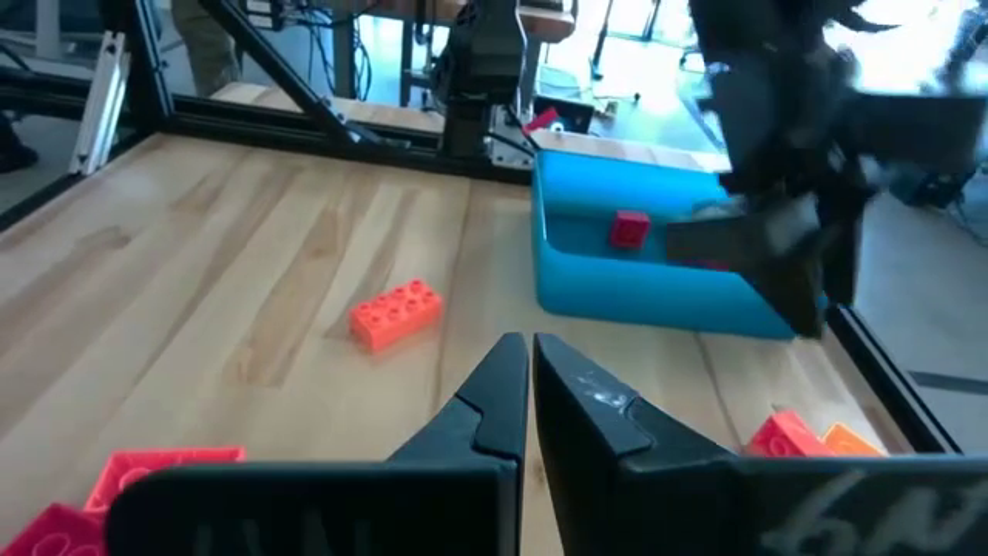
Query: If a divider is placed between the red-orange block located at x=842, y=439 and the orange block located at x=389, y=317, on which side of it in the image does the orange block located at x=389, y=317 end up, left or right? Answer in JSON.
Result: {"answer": "left"}
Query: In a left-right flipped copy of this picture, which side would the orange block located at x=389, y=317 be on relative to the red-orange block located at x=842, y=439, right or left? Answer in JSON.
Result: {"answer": "right"}
